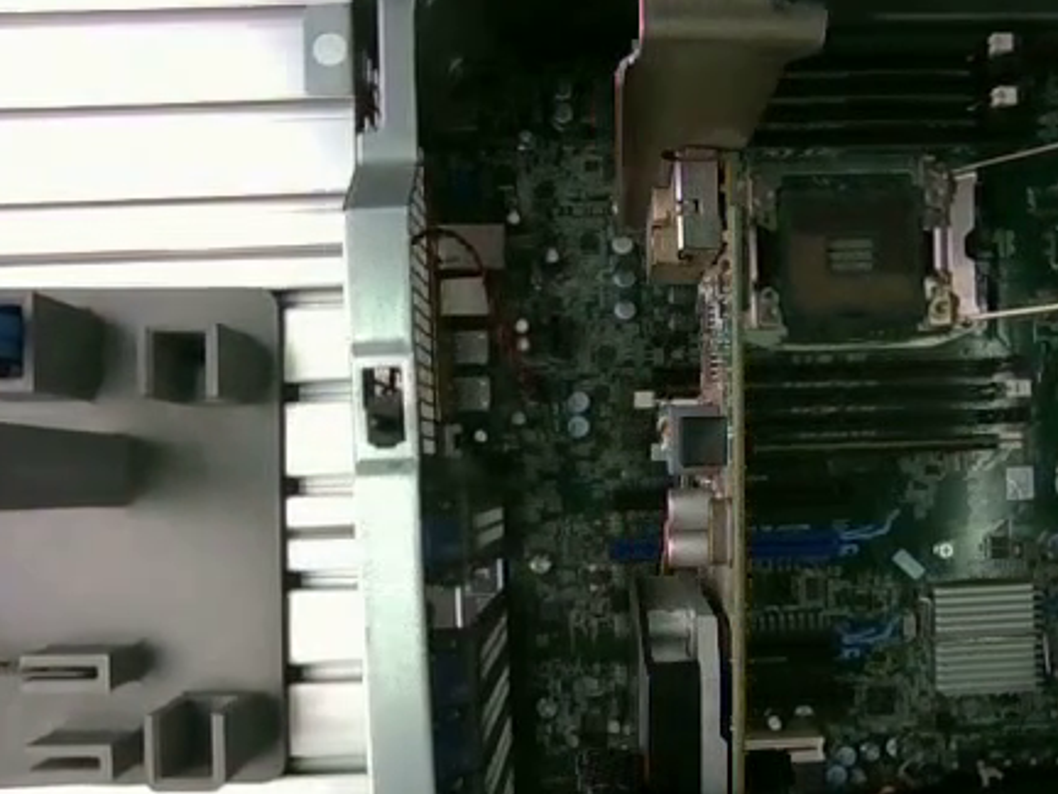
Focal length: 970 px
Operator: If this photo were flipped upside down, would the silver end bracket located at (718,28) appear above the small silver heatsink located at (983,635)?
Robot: no
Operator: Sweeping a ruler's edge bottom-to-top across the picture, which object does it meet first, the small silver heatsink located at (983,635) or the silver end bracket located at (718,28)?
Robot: the small silver heatsink
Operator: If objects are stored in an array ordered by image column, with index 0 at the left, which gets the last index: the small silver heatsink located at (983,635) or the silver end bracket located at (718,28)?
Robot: the small silver heatsink
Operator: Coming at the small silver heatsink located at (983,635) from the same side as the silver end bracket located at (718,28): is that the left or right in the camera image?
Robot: left
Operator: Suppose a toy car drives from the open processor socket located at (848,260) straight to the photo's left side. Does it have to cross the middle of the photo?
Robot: yes
